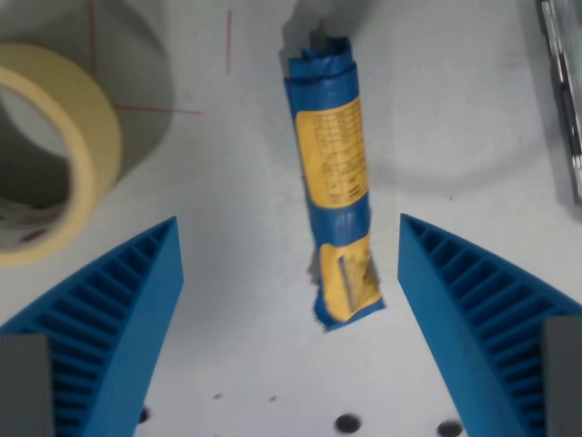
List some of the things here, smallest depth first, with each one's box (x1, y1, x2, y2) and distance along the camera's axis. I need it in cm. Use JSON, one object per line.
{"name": "blue and yellow wrapper", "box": [286, 38, 385, 330], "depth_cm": 24.4}
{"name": "masking tape roll", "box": [0, 44, 122, 266], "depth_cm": 24.6}
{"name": "metal pen", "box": [541, 0, 582, 203], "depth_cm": 26.7}

